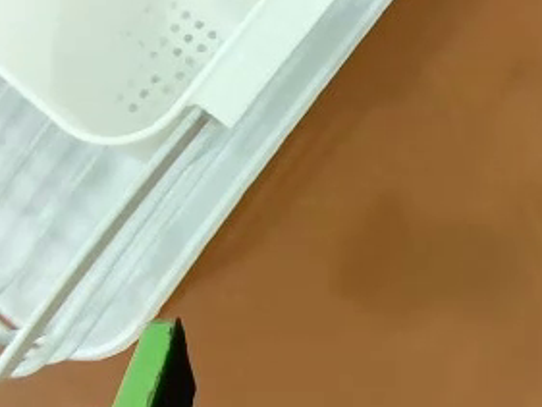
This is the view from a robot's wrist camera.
Query: Estimate depth: the surface at [400, 211]. Reply in plain English.
Result: It's roughly 30.9 centimeters from the lens.
Query: Tell me how far into the scene the surface at [371, 78] sits, measured from the camera. Reply in plain English.
Result: Its depth is about 31.1 centimeters.
Query: Find the distance between the surface at [272, 346] and the camera. Reply in plain English.
Result: It's roughly 30.9 centimeters from the lens.
Query: The surface at [271, 182] — depth? Reply in plain English.
Result: Close to 31.1 centimeters.
Query: Estimate the distance between the camera and the surface at [467, 245]. Reply in plain English.
Result: About 30.7 centimeters.
Query: What distance separates the surface at [292, 392] from the camera? Reply in plain English.
Result: 30.8 centimeters.
Query: The surface at [487, 292] is how far from the camera? Reply in plain English.
Result: I'd estimate 30.6 centimeters.
Query: How far from the surface at [272, 346] is the surface at [400, 211]? Reply in plain English.
Result: It comes to 8.3 centimeters.
